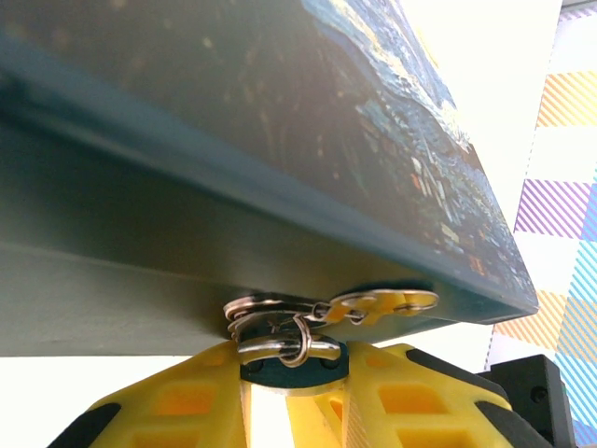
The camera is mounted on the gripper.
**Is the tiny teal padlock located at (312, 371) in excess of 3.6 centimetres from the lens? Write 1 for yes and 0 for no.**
1

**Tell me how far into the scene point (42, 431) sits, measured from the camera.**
13.8 centimetres

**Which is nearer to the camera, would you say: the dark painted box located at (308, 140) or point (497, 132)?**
the dark painted box located at (308, 140)

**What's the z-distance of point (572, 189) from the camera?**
56.6 centimetres

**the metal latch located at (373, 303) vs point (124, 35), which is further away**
the metal latch located at (373, 303)

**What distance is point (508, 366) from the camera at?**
14.9 centimetres

